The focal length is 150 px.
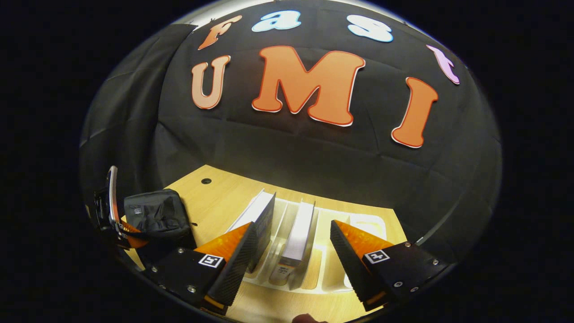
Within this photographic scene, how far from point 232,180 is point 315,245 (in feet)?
1.786

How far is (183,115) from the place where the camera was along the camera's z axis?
627 millimetres

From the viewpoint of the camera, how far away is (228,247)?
0.090 metres

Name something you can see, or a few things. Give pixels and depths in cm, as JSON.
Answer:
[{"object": "cream bookshelf", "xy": [358, 224], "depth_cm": 28.7}]

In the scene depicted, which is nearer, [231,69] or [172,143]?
[231,69]

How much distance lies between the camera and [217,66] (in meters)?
0.419

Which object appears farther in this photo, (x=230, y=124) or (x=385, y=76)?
(x=230, y=124)

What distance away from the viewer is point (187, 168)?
837mm

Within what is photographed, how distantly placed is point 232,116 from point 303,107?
12.25 inches

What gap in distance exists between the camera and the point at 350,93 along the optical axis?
0.355 metres

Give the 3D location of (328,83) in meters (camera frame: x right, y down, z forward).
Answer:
(0.125, -0.284, 0.358)

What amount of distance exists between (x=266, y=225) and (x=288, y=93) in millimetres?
434

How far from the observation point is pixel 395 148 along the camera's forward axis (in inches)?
15.75

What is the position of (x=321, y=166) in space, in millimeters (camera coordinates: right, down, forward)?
(129, 4, 543)

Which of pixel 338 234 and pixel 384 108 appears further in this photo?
pixel 384 108

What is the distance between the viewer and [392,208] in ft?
1.801

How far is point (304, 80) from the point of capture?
37.4 cm

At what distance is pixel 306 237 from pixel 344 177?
407 millimetres
